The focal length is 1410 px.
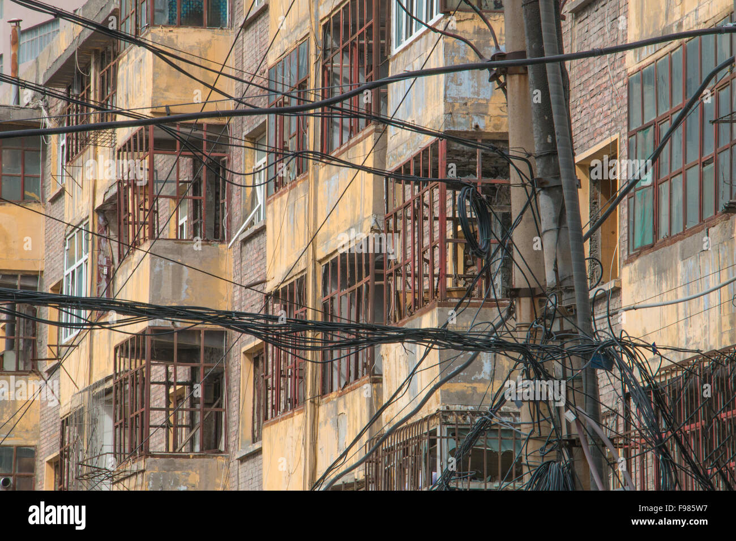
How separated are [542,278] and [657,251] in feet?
10.2

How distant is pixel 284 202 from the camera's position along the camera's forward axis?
21.4 meters

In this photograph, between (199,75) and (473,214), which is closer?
(473,214)

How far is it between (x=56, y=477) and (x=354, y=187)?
642 inches

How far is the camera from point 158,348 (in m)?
24.2

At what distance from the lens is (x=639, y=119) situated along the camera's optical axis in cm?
1445

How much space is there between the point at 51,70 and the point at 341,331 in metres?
21.6

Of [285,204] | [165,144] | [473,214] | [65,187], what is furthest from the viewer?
[65,187]

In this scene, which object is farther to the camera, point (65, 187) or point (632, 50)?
point (65, 187)

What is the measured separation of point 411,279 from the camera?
1700 cm

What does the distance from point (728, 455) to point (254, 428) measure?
12238 mm

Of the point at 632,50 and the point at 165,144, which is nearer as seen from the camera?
the point at 632,50

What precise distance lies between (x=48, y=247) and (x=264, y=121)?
1186cm

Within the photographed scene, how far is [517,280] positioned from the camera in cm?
1121

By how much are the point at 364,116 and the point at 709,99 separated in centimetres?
355

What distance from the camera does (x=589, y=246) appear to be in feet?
51.8

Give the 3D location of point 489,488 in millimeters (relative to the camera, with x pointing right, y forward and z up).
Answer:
(1294, 15031, -2319)

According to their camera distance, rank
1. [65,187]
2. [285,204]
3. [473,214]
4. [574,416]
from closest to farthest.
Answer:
1. [574,416]
2. [473,214]
3. [285,204]
4. [65,187]

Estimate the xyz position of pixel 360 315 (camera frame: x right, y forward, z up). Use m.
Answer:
(-0.09, 18.53, -0.59)

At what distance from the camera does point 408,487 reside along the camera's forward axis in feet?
50.7

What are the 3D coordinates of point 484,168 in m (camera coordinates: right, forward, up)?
(1.39, 16.80, 1.21)

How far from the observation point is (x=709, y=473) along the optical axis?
1242 centimetres

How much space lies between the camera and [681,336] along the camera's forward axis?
522 inches
